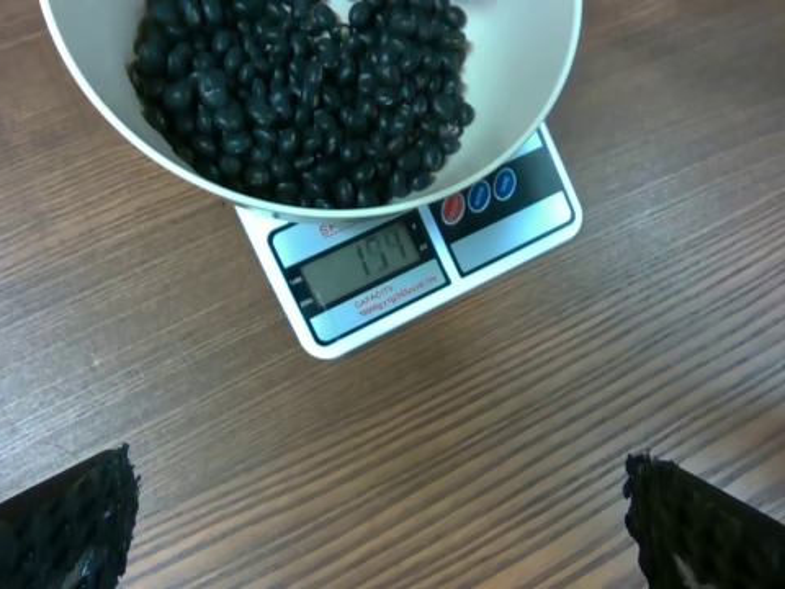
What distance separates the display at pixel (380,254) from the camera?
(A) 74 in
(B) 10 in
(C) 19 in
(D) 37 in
B
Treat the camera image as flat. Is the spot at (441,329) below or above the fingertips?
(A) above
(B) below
A
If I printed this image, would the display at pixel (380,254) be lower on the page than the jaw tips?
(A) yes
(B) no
B
